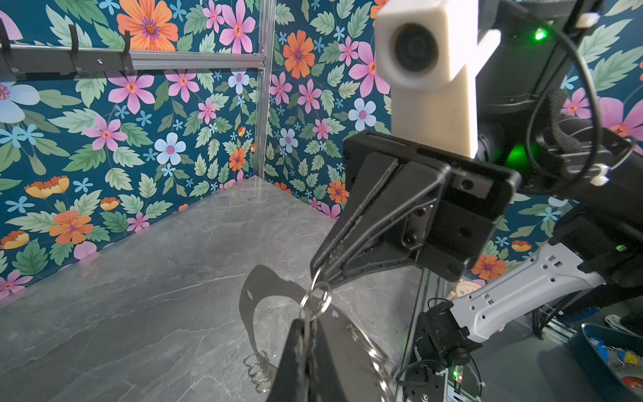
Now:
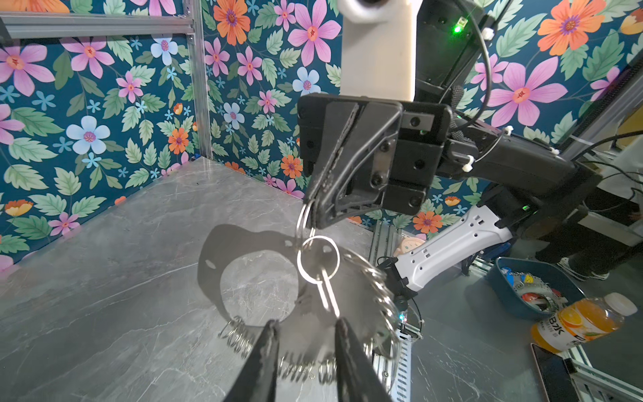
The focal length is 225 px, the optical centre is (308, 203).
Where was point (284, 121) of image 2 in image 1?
[335, 147]
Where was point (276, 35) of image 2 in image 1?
[338, 69]
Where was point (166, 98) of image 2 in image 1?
[233, 121]
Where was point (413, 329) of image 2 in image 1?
[470, 392]
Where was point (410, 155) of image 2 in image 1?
moved
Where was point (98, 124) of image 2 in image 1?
[179, 139]
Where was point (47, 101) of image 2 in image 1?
[146, 118]
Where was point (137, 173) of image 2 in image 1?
[200, 185]
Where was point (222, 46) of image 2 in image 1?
[286, 79]
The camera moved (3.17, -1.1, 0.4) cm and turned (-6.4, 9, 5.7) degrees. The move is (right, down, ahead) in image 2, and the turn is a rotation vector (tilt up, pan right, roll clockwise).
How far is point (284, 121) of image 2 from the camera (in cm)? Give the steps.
In image 1: (335, 147)
Lens distortion: small
With the camera's turn undone = (335, 147) rotated by (6.4, -9, -5.7) degrees = (293, 119)
Shift in x = 293 − 284 = 9 px, too small to triangulate
Depth by eye ≈ 74.4 cm
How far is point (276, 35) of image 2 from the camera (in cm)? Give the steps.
In image 1: (338, 69)
Lens distortion: small, but non-square pixels can throw off triangulation
Depth by eye ≈ 61.3 cm
